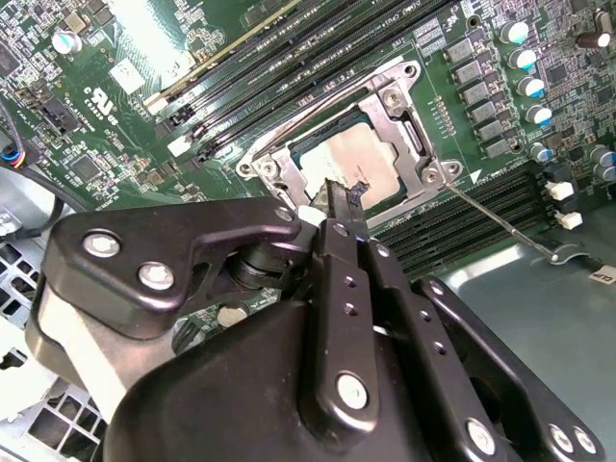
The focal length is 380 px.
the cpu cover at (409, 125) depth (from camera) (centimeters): 18.3
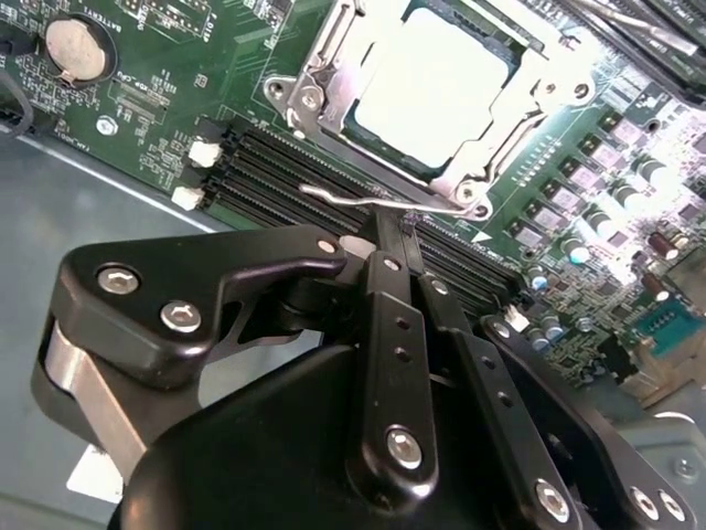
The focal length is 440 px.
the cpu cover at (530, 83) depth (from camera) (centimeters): 14.8
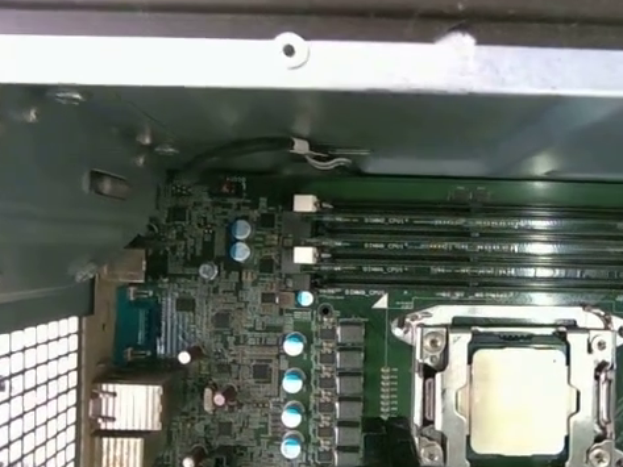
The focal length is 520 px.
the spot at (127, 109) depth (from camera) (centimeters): 12.8
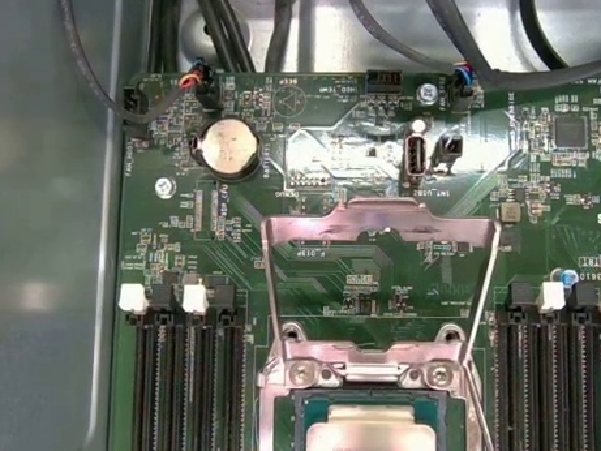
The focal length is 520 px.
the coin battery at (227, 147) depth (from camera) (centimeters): 18.6
